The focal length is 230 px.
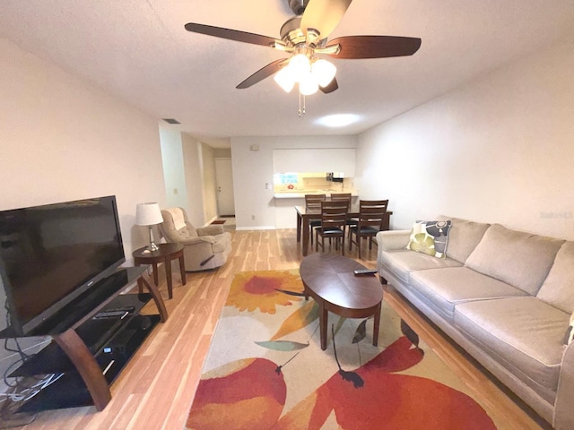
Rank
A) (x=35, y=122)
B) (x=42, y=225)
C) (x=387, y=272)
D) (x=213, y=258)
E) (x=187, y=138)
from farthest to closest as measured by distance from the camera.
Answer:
(x=187, y=138), (x=213, y=258), (x=387, y=272), (x=35, y=122), (x=42, y=225)

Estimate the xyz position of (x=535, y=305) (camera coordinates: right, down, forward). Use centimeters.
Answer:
(172, 63, 159)

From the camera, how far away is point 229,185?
8.01 m

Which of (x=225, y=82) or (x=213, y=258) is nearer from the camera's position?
(x=225, y=82)

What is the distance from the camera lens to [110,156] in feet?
8.56

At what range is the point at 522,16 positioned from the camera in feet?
4.79

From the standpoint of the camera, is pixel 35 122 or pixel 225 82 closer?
pixel 35 122

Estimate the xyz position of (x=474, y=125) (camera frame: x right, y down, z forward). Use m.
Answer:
(2.06, -0.98, 2.53)

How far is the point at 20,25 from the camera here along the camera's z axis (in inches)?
56.0

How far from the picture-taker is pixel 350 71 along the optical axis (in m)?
2.17

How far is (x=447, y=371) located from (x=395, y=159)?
3.37 metres

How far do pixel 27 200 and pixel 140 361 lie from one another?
1459 millimetres

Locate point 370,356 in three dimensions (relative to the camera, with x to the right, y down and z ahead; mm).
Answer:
(646, 1088, 1777)

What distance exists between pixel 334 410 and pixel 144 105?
147 inches

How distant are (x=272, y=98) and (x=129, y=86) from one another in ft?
5.01

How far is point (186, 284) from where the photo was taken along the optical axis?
300cm

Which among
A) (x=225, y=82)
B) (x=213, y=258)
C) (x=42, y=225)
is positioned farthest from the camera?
(x=213, y=258)

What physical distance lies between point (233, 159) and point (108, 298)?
4406 mm

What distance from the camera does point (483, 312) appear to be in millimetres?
1557

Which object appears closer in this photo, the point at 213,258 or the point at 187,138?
the point at 213,258

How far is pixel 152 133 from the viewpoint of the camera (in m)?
3.59

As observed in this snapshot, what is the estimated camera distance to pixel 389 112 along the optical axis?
3699 millimetres

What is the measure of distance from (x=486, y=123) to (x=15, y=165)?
13.5 ft
